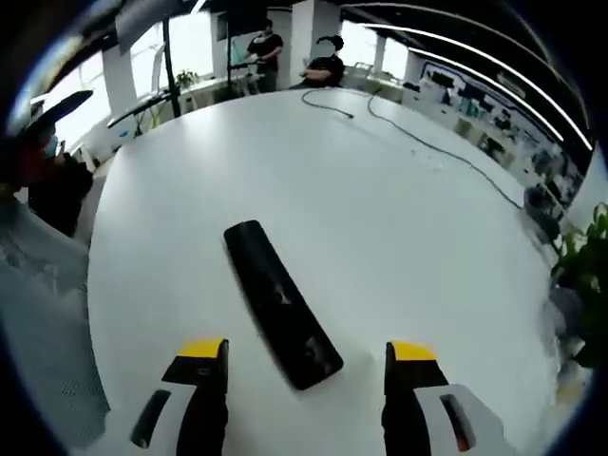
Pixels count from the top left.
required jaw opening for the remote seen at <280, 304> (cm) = 4.0
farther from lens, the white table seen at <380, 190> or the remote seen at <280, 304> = white table
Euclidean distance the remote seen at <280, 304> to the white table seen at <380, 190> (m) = 0.198
